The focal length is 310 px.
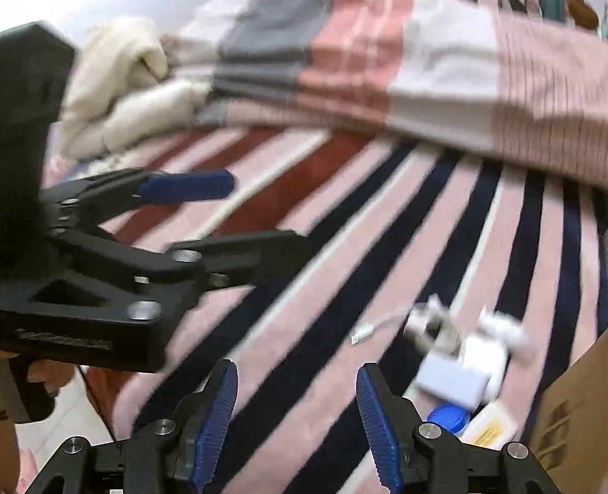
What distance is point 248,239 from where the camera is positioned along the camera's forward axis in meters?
0.118

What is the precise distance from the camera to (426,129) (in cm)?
41.8

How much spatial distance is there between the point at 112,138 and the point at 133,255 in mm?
658

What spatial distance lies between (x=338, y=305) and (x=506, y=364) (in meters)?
0.159

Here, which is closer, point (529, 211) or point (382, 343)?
point (382, 343)

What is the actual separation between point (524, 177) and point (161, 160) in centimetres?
61.5

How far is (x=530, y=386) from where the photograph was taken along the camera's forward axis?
0.620 ft

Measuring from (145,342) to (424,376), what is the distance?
0.196 m

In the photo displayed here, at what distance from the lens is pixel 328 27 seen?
0.468 meters

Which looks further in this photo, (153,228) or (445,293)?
(153,228)

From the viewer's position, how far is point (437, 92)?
377mm

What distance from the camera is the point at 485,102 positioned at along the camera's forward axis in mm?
344

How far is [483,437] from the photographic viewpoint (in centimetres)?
15.9

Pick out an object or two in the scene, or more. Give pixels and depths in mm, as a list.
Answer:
- flat white box (450, 380): 190 mm
- blue cap (448, 418): 173 mm
- yellow-labelled packet (493, 429): 162 mm

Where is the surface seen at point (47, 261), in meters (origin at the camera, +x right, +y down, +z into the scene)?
(-0.094, 0.002, 0.087)

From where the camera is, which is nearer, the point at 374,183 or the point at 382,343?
the point at 382,343

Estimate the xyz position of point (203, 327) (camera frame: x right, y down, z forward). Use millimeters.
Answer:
(-92, 72, 268)

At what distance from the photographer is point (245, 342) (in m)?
0.254
